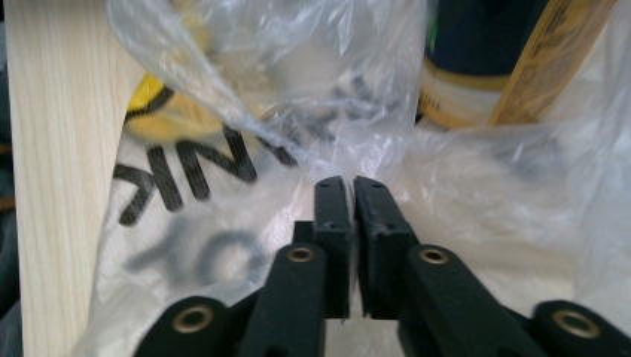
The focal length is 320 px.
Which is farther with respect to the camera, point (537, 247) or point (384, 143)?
point (384, 143)

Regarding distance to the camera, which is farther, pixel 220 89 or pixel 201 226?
pixel 220 89

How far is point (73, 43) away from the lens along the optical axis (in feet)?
0.616

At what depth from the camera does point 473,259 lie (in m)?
0.096

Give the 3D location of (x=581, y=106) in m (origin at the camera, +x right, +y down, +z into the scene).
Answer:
(0.094, -0.026, 0.113)

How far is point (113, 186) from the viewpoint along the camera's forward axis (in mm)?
143

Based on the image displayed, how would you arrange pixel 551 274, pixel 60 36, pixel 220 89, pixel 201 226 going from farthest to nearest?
pixel 60 36
pixel 220 89
pixel 201 226
pixel 551 274

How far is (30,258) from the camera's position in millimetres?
136

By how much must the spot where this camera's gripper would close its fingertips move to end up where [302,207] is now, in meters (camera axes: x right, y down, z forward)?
(-0.013, 0.002, 0.003)

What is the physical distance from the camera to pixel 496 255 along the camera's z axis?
0.313ft

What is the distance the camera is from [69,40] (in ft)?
0.622

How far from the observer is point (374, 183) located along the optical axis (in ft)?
0.321

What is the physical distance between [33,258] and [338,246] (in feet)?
0.456

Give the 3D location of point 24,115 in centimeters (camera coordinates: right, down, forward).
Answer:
(-15.4, -3.4, 17.0)

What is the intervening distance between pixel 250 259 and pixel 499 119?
0.094m

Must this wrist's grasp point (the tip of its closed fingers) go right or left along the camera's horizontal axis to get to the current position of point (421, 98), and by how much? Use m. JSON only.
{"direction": "right", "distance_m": 0.031}

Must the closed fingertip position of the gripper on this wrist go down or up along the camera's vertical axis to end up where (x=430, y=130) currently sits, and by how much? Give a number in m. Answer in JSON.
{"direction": "up", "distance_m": 0.027}

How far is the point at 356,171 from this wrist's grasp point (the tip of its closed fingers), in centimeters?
1.5

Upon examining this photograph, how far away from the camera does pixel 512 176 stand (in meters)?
0.106

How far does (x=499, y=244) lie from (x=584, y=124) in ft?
0.187

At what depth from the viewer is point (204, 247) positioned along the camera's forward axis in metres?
0.110

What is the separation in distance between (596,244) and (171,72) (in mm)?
174

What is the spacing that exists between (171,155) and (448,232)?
0.110m

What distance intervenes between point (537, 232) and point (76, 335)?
0.536 ft

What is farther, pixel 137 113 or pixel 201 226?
pixel 137 113

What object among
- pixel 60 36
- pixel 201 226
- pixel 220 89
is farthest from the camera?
pixel 60 36

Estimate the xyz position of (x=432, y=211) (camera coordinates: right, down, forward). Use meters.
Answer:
(0.038, 0.011, 0.105)
